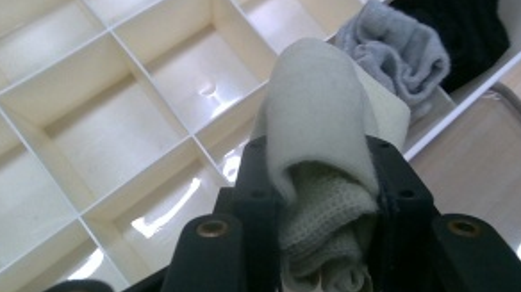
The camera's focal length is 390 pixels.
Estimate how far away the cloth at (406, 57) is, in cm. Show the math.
Physical size ≈ 4.8 cm
Endpoints: (359, 13), (436, 85)
Size in pixels = √((436 - 359)² + (85 - 13)²) = 105 px
Distance from the camera = focal length × physical size / size in pixels = 390 × 4.8 / 105 = 17.8 cm
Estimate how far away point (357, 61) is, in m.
0.164
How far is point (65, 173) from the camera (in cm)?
18.1
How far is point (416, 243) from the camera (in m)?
0.077
